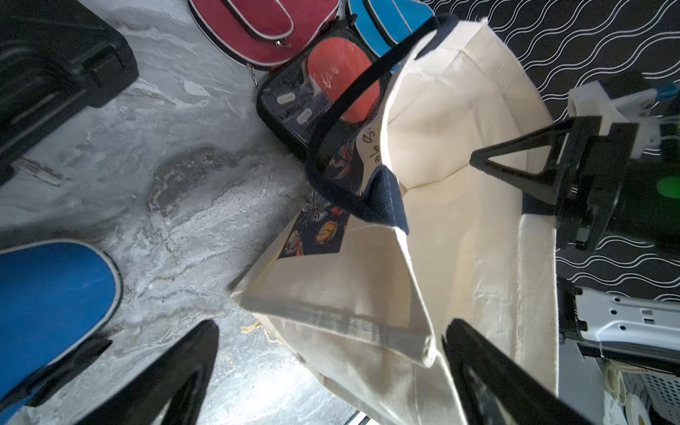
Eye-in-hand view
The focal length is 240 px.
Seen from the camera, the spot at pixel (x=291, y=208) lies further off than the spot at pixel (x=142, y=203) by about 8.1cm.
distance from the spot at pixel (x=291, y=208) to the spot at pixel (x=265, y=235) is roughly 5.5cm
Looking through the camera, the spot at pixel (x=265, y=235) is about 33.4cm away.
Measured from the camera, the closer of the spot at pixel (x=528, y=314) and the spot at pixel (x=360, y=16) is the spot at pixel (x=528, y=314).
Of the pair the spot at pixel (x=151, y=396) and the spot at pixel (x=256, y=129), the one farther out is the spot at pixel (x=256, y=129).
